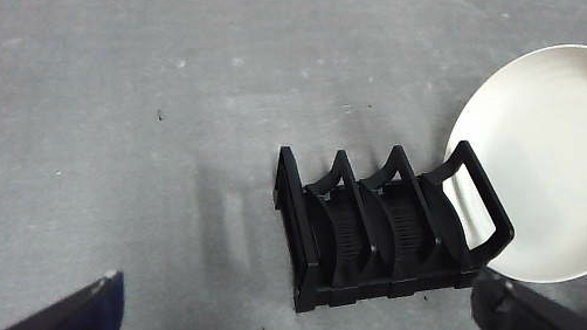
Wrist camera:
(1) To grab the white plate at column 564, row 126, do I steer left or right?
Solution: Right
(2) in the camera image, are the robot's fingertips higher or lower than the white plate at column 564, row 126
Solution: Lower
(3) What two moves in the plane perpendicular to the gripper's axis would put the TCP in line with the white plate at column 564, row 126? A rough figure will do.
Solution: Right 9 inches and down 2 inches
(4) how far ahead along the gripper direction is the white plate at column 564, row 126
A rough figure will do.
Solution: ~13 inches
